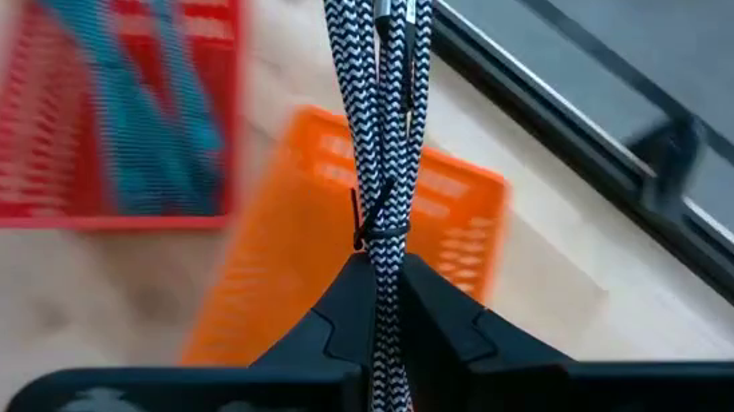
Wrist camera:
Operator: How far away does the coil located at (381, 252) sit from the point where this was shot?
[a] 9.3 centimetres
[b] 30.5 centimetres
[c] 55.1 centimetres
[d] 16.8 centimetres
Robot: [a] 9.3 centimetres
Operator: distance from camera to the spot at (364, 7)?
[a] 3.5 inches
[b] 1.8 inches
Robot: [a] 3.5 inches
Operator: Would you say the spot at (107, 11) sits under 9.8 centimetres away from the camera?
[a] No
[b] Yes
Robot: [a] No
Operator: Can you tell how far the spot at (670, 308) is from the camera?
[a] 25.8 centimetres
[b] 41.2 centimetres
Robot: [a] 25.8 centimetres
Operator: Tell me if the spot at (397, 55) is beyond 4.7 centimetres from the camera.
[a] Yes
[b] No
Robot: [a] Yes
